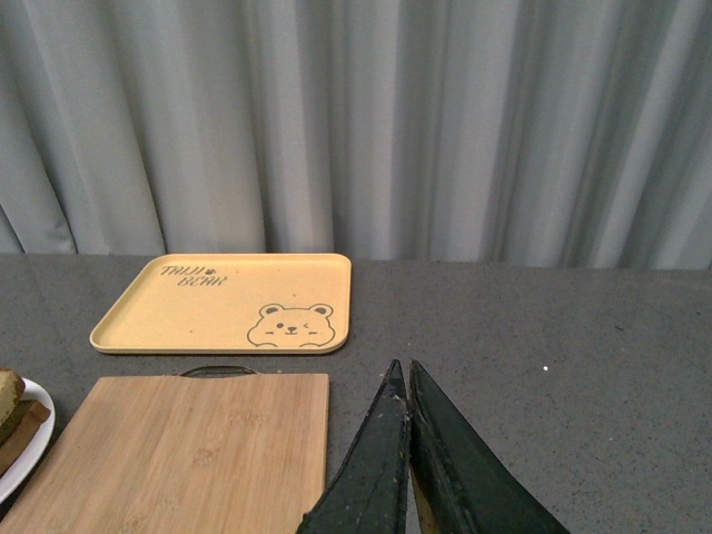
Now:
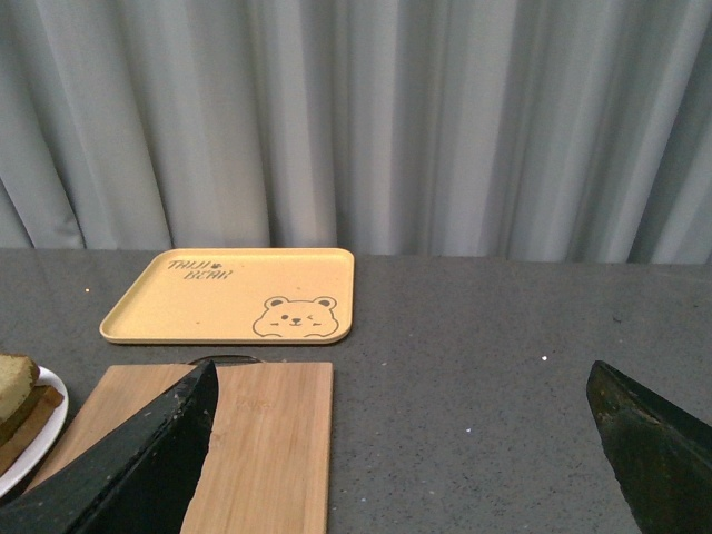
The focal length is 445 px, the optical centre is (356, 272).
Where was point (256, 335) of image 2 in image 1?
[250, 344]
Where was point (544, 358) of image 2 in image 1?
[545, 368]
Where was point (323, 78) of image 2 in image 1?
[319, 80]
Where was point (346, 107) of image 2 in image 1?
[343, 110]
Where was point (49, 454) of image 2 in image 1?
[34, 473]
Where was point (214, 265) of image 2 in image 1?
[208, 271]
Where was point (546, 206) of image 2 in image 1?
[547, 210]
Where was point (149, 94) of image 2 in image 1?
[141, 96]
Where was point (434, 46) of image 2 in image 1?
[432, 47]
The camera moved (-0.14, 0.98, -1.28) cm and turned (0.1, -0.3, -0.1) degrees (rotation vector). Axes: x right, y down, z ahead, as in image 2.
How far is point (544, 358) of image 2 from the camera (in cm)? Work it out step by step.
Same point in image 1: (545, 368)
Lens distortion: small
Without the rotation = (545, 368) rotated by (-0.1, 0.3, 0.1) degrees = (548, 369)
Disparity in y = 369 - 358 = 11 px
Pixels from centre = 369 - 272 = 97 px
Depth = (focal length × move down - pixels from centre × move ahead) / disparity = (445 × 0.98 - 97 × (-1.28)) / 11 = (436.1 - (-124.16)) / 11 = 560.26 / 11 = 50.9 cm
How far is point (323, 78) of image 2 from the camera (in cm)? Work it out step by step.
Same point in image 1: (319, 80)
Lens distortion: small
Without the rotation = (319, 80) rotated by (-0.1, 0.3, 0.1) degrees = (322, 81)
Disparity in y = 81 - 78 = 3 px, too small to triangulate
Depth by eye ≈ 61.0 cm
